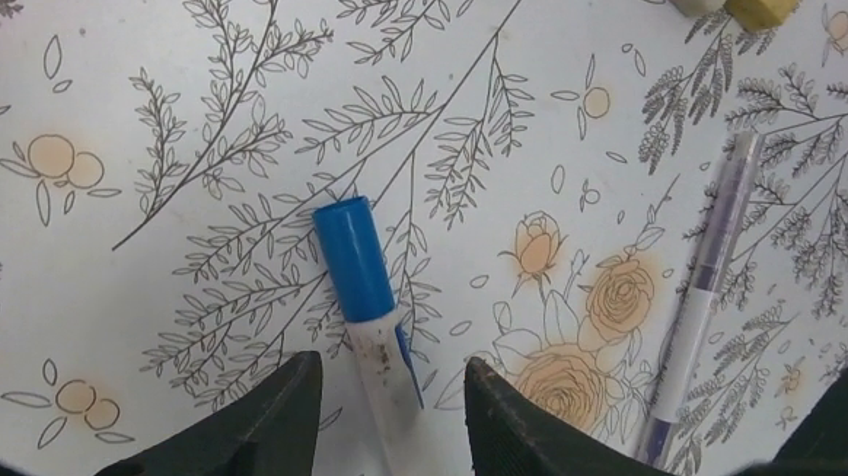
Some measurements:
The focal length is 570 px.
| the blue-capped marker at pixel column 344, row 227 forward separation from fingertips along the gripper's axis | 25 millimetres. |
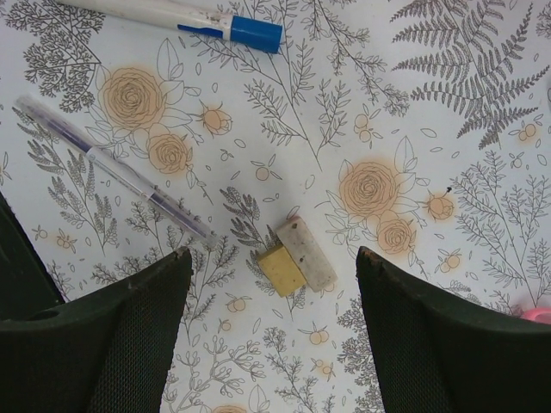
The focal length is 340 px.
| the small tan block at pixel column 276, row 262 forward separation from fingertips along the gripper's axis | 42 millimetres. |
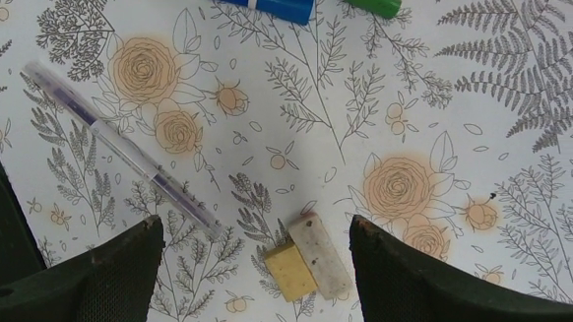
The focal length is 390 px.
| the blue-capped marker at pixel column 291, row 6 forward separation from fingertips along the gripper's axis | 125 millimetres. |
